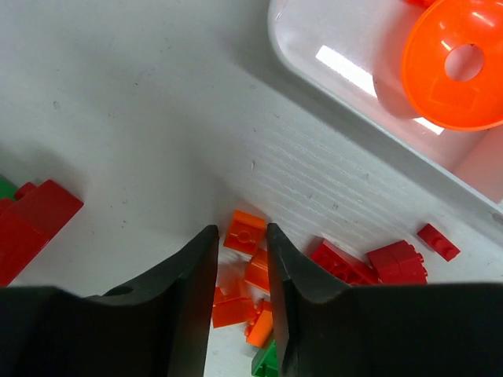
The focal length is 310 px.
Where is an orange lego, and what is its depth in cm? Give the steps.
Pixel: (245, 235)
Edge pixels: (238, 251), (251, 215)
Size in the image = √((251 − 238)² + (251 − 215)²) = 38 px
Real size ≈ 1.8 cm
Depth = focal length × real size ÷ size in the image = 310 × 1.8 ÷ 38 = 14.7 cm
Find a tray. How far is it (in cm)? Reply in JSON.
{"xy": [330, 47], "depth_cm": 12.2}
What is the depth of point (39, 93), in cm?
13.3
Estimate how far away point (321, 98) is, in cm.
13.0
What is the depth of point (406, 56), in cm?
10.9
